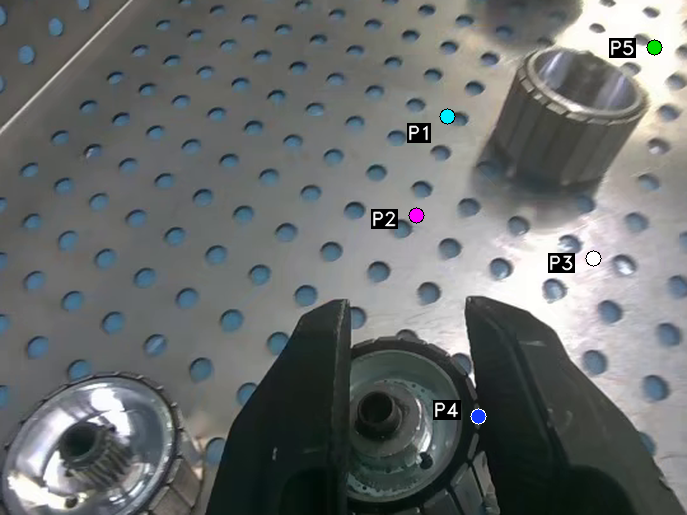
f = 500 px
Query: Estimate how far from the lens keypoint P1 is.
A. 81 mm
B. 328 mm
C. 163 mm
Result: C.
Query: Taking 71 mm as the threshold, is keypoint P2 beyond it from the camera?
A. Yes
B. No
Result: A.
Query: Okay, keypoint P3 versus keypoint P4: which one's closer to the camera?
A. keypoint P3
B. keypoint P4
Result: B.
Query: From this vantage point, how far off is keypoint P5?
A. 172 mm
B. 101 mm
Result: A.
